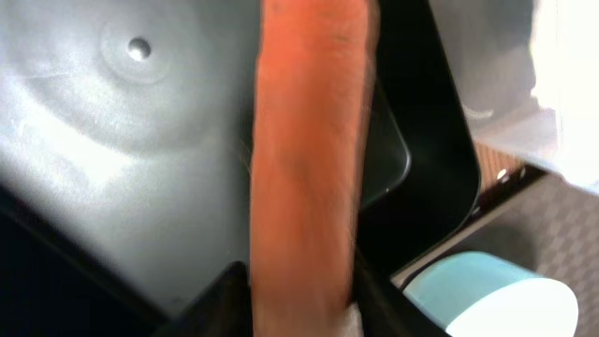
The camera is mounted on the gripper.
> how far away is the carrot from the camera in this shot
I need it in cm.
6.9 cm
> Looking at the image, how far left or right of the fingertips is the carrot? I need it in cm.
0.4 cm right
